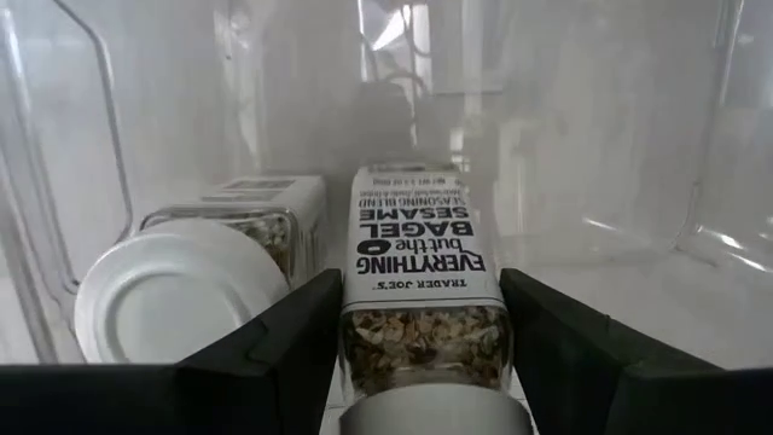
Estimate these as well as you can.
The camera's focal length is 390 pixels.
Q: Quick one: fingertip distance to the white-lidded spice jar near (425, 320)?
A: 2.7 centimetres.
